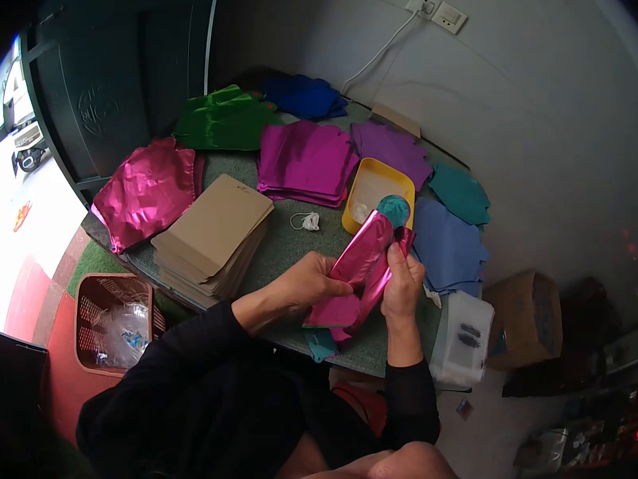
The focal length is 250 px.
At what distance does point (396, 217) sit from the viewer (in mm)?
332

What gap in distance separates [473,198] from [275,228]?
0.60 meters

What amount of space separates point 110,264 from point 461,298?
1487mm

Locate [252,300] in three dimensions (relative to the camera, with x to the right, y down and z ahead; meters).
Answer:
(-0.084, 0.076, 0.294)

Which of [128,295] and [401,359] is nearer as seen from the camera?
[401,359]

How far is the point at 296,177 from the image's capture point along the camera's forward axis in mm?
490

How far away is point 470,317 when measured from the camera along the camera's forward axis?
1.488 ft

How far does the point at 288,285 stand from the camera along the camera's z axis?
299 mm

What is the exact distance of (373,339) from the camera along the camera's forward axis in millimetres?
399

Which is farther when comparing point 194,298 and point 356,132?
point 356,132

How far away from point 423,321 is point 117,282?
1.03 meters

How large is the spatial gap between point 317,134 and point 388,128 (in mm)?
284

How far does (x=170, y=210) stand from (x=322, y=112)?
1.606 ft

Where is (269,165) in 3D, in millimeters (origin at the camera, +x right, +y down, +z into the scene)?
(-102, -150, 478)

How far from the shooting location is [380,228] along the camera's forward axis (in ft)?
1.07

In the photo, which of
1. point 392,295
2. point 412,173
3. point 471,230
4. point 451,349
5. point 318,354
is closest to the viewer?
point 392,295

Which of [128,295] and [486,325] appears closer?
[486,325]

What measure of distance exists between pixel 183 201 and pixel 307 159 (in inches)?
10.72

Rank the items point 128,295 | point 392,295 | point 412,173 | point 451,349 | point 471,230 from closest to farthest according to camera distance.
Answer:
1. point 392,295
2. point 451,349
3. point 471,230
4. point 412,173
5. point 128,295

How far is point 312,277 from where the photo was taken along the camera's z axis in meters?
0.31

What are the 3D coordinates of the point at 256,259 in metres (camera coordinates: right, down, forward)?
(-0.106, 0.034, 0.406)

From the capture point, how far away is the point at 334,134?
1.886ft

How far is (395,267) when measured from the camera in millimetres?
320
